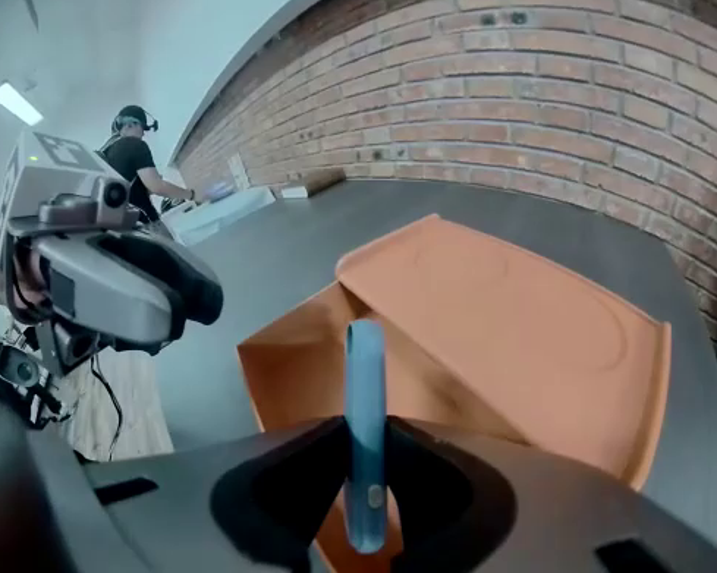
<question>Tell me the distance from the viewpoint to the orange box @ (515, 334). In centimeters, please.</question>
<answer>11.4 centimeters</answer>
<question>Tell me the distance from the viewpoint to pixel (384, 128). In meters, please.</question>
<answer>0.632 meters</answer>
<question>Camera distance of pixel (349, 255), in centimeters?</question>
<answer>19.8 centimeters</answer>
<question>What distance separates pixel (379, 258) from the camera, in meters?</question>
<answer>0.205 meters</answer>
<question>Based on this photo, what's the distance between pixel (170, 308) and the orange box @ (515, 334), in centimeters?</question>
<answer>17.7 centimeters</answer>
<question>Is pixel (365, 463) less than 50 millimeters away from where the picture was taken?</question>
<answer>no</answer>
